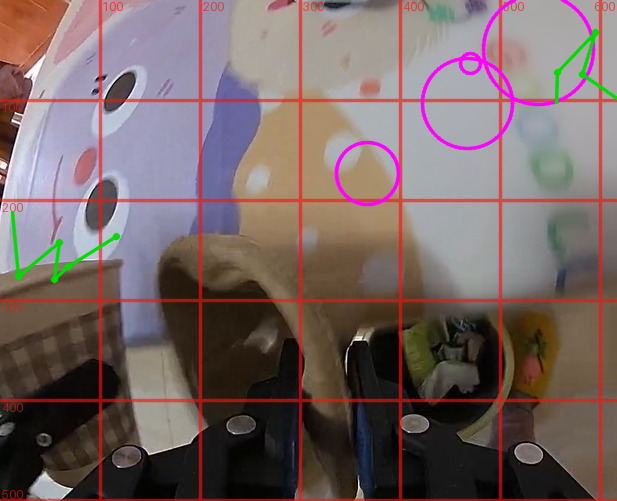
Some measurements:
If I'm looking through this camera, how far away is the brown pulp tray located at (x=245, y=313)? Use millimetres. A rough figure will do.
167
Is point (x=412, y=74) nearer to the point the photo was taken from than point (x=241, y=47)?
Yes
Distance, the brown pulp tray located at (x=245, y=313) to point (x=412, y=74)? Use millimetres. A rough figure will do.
156
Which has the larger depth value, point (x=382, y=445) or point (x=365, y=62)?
point (x=365, y=62)
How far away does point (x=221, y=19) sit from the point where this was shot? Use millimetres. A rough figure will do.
269
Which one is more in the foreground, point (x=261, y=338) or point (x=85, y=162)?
point (x=261, y=338)
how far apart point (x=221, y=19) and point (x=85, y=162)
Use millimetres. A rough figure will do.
180
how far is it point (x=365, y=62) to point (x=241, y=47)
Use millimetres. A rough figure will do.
103
